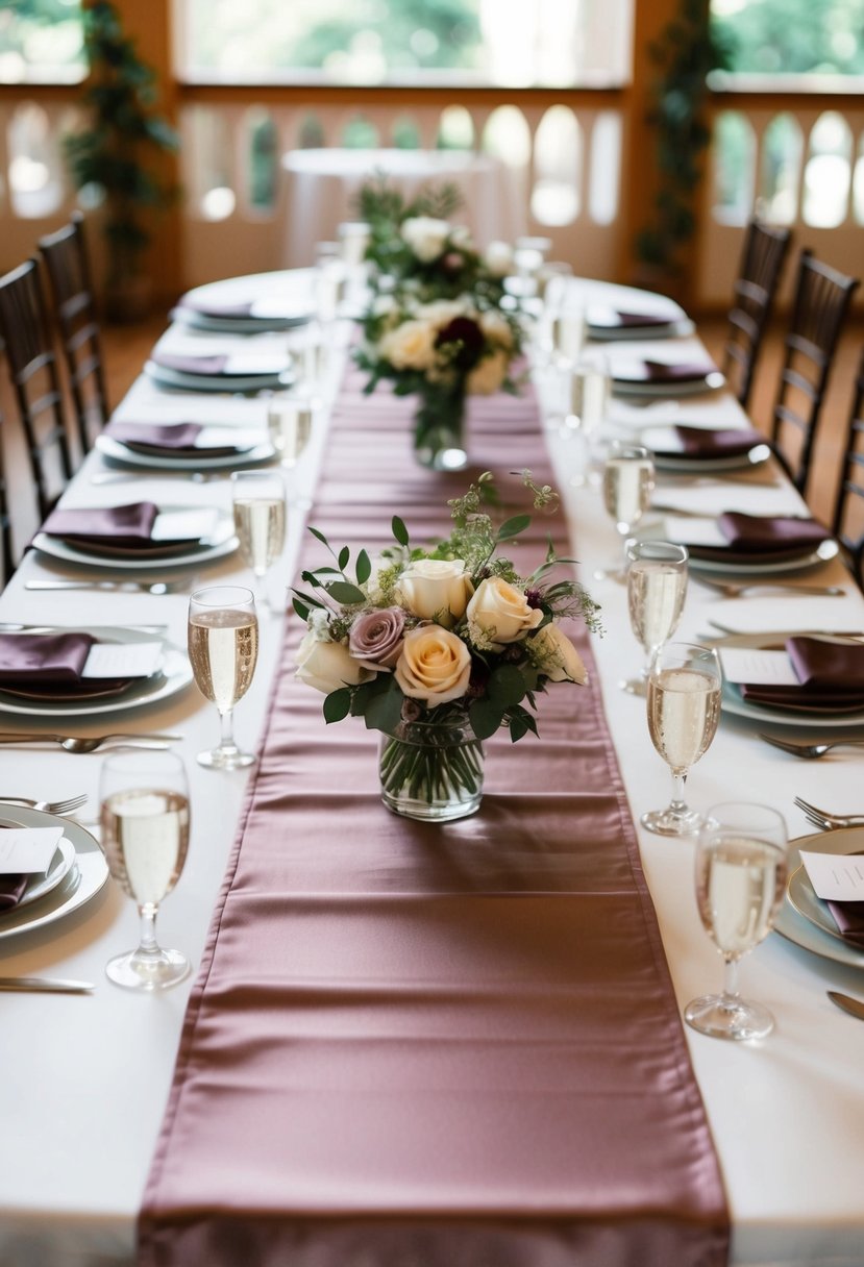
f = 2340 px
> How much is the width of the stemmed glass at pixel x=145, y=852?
0.06 meters
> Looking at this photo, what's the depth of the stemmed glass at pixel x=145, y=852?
1.76 meters
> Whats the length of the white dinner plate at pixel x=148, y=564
0.24 meters
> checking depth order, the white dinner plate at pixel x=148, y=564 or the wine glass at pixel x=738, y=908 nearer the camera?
the wine glass
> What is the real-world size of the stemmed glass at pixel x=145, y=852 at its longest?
0.18 meters
